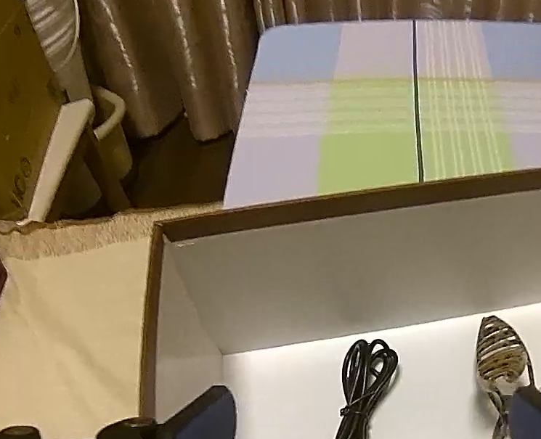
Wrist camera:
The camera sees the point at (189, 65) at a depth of 1375 mm.
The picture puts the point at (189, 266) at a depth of 232 mm.
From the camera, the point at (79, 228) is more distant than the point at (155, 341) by 588 mm.
